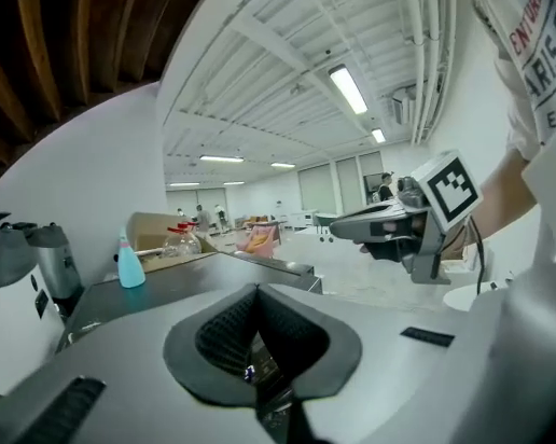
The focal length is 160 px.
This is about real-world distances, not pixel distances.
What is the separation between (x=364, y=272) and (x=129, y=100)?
389.1cm

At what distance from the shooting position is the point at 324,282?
8.557ft

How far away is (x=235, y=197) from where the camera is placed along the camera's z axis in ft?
19.515

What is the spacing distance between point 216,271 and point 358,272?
2.755 m

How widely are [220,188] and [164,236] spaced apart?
4.817 m

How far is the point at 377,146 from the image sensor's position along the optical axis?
4646mm

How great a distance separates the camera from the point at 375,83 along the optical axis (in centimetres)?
178.8

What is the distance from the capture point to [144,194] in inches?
50.98

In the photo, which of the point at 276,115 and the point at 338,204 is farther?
the point at 338,204

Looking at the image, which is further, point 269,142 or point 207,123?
point 269,142

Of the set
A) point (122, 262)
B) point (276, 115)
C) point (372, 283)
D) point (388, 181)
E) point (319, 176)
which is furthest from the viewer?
point (319, 176)

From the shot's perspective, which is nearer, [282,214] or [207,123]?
[207,123]

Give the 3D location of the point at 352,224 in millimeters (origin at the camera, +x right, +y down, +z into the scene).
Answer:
(94, 4, 198)

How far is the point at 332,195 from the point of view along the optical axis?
215.60 inches

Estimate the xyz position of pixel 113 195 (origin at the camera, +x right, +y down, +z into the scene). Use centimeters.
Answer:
(-141.6, -19.8, 98.7)

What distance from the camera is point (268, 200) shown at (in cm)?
576.1

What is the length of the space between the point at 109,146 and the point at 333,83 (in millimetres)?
2778

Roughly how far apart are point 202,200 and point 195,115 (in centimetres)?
386.5

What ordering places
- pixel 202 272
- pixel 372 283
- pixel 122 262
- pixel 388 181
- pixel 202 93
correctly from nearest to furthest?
pixel 122 262 → pixel 202 272 → pixel 202 93 → pixel 372 283 → pixel 388 181

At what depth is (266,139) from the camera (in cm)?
342.3

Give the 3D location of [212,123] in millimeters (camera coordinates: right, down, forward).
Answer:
(-1082, -1675, 2317)

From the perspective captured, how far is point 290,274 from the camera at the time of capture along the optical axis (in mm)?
472

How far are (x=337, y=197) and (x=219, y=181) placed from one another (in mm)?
4042
